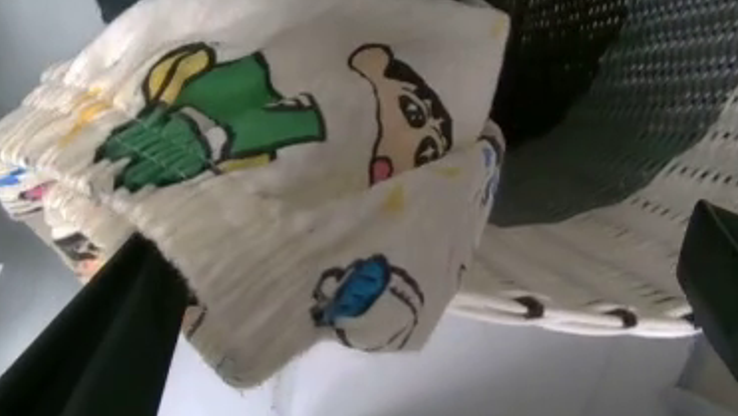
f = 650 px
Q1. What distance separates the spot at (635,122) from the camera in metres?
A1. 0.461 m

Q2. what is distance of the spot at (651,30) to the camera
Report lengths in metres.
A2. 0.513 m

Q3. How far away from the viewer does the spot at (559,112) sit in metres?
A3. 0.548 m

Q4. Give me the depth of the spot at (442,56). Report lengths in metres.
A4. 0.175 m

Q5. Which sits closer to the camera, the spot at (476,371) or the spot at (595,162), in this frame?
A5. the spot at (595,162)

